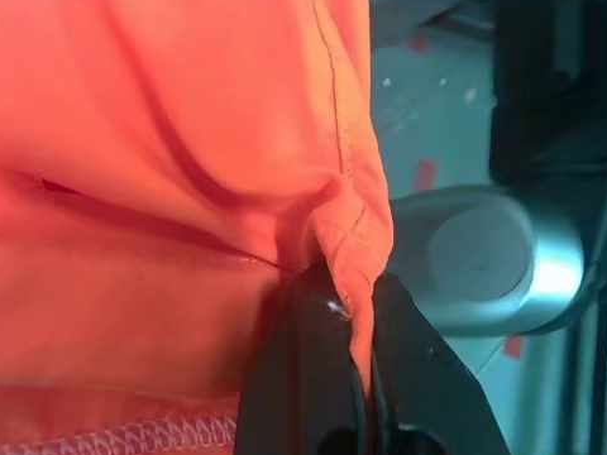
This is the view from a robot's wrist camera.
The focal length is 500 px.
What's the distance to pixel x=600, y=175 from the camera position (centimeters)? 24 cm, roughly.
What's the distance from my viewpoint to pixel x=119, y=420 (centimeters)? Maybe 9 cm.
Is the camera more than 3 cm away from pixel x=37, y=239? yes
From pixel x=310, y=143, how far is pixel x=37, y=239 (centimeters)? 5 cm
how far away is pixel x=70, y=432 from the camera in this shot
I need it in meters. That's 0.09 m.
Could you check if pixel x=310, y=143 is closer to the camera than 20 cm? yes
